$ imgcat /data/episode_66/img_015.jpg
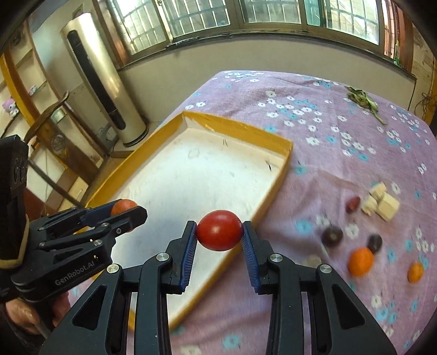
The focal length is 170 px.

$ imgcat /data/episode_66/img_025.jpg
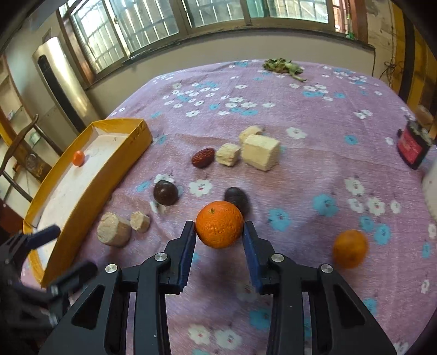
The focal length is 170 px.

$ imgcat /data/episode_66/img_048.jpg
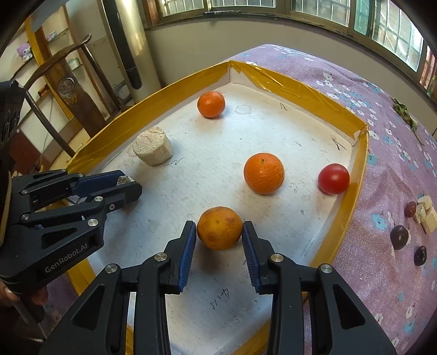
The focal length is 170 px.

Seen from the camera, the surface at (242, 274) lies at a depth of 11.3 cm.
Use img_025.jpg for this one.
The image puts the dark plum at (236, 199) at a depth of 14.2 cm.
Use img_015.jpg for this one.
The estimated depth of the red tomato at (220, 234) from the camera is 9.8 cm.
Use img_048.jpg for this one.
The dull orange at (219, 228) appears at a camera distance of 10.2 cm.
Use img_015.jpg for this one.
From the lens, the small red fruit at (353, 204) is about 16.5 cm away.
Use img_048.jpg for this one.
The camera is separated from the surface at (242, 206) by 14.1 cm.
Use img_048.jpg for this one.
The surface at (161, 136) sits 14.9 cm from the camera.
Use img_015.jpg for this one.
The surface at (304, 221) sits 18.6 cm from the camera.
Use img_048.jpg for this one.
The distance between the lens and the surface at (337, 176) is 12.1 cm.
